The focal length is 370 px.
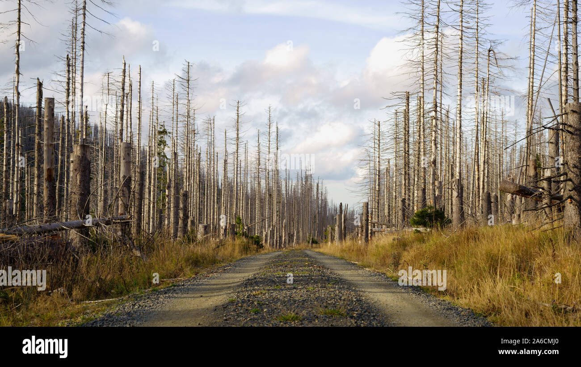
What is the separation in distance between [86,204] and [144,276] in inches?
144

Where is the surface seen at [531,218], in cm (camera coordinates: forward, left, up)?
(1012, -664, -97)

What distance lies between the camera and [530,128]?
69.3ft

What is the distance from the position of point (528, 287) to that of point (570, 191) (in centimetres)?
265

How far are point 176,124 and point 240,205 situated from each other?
56.3 ft

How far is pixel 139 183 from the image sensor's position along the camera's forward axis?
55.2 ft

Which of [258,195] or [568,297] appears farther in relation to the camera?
[258,195]

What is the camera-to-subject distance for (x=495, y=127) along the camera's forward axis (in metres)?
47.7

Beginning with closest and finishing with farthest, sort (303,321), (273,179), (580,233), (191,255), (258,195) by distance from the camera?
1. (303,321)
2. (580,233)
3. (191,255)
4. (258,195)
5. (273,179)

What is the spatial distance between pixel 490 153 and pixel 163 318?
51099mm

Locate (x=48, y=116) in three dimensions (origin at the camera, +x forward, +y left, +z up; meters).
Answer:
(12.74, 8.37, 2.31)

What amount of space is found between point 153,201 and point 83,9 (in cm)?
1296

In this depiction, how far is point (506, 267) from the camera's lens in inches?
316

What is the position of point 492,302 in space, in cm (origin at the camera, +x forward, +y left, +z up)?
(621, -342, -202)

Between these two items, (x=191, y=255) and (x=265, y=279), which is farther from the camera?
(x=191, y=255)

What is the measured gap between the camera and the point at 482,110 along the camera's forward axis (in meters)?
31.6

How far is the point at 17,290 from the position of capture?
7.15 metres

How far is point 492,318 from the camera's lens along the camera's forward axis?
575 cm

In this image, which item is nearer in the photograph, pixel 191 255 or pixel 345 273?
pixel 345 273

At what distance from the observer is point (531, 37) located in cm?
2255

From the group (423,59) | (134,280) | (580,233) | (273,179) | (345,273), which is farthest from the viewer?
(273,179)

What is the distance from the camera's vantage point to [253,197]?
6656cm

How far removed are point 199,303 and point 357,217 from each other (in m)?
17.3
